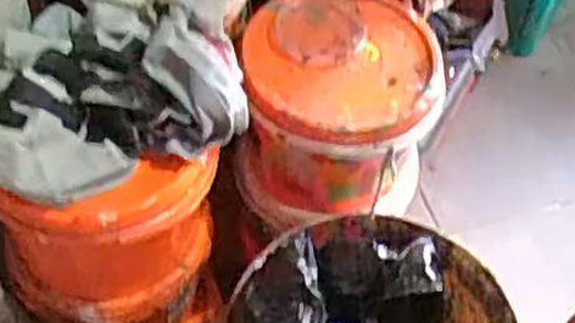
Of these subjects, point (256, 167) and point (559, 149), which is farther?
point (559, 149)

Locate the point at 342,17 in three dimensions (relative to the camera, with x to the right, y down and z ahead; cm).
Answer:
(6.2, -15.8, 91.4)

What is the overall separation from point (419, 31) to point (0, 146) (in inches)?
17.47

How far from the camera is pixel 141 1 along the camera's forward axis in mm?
830

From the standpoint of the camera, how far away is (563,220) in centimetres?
139.6

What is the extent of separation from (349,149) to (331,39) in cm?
13.0

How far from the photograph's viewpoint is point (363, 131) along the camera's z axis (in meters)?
0.843

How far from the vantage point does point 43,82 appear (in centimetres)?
74.5

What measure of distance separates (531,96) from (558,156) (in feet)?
0.412

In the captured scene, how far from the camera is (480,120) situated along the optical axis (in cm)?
158.6

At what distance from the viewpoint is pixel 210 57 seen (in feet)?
2.560

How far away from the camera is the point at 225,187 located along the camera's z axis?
1.012m

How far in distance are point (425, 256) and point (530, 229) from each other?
60.4cm

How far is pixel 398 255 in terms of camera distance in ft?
2.814

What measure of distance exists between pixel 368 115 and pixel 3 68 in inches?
13.77

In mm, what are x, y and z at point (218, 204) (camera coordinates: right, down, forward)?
(-82, 51, 1035)

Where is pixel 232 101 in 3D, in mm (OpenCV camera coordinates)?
(-50, -56, 781)

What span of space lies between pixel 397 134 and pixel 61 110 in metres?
0.327

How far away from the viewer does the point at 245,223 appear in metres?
1.047
